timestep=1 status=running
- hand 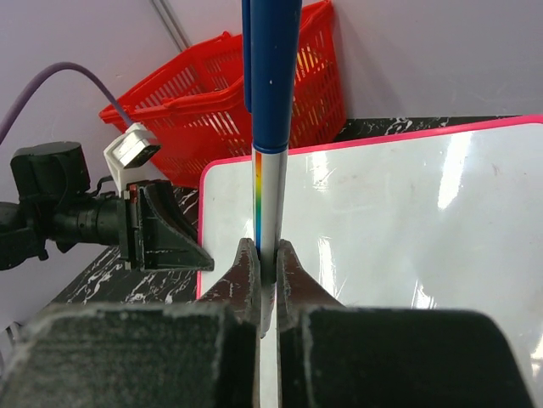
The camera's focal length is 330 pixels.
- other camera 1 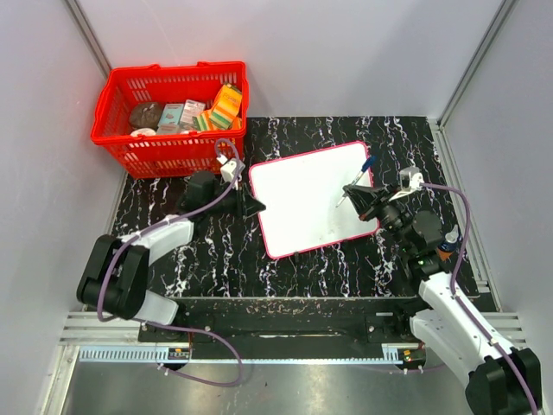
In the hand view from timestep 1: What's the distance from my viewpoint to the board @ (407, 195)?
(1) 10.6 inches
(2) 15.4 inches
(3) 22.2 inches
1
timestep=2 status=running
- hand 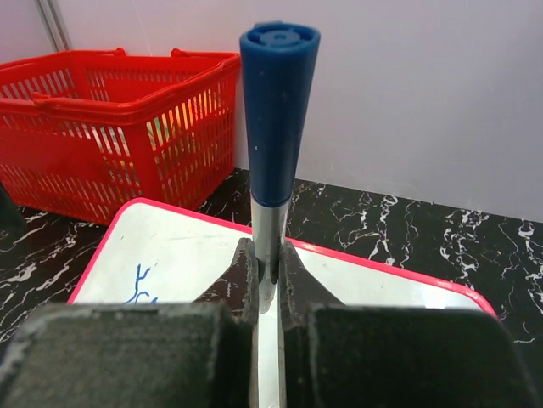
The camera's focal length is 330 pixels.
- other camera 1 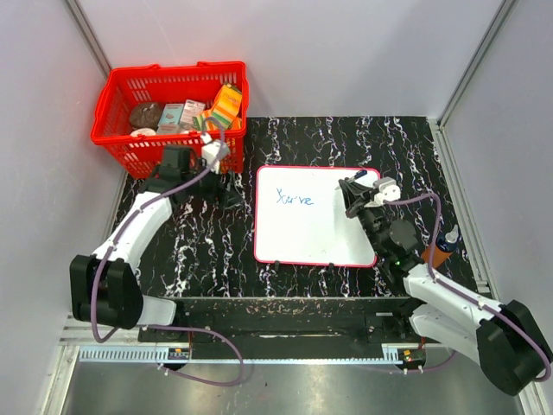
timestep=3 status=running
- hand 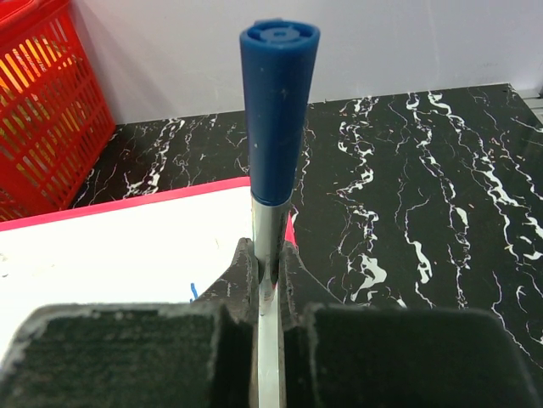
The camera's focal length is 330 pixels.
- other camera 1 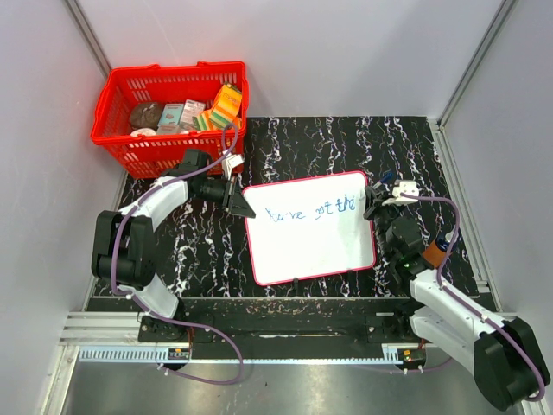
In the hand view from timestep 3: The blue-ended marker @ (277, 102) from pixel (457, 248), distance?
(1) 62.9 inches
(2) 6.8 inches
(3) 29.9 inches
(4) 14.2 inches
4
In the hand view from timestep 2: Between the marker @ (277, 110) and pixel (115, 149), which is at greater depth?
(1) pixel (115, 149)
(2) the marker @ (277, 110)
1
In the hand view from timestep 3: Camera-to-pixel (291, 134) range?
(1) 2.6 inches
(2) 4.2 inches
1
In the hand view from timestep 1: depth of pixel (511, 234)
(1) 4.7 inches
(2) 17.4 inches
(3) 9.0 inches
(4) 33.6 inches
3
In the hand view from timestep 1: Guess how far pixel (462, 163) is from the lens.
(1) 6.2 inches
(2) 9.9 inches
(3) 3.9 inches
2
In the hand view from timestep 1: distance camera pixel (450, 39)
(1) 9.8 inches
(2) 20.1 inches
2
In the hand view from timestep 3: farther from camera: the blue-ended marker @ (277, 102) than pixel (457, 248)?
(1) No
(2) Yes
1
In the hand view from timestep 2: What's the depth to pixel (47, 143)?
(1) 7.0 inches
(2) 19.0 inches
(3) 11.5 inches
2
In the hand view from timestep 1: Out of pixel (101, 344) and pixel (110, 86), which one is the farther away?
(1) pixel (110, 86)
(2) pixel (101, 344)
1
